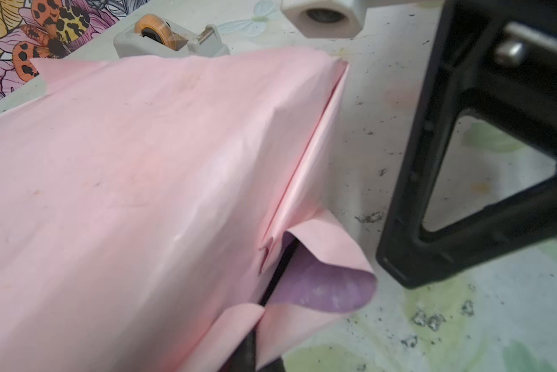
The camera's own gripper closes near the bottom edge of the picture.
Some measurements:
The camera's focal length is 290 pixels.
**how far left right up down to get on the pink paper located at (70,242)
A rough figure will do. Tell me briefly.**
Correction is 47 millimeters left and 42 millimeters up.

